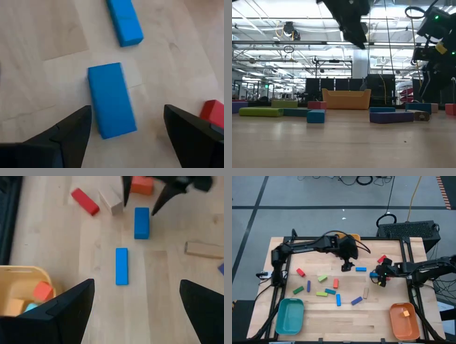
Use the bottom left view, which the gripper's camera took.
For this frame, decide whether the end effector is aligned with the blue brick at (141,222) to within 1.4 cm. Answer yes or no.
no
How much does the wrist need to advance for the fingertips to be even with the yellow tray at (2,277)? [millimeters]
157 mm
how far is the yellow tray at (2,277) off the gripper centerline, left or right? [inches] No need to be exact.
left by 9 in
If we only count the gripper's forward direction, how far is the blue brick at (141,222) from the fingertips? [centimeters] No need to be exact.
21 cm
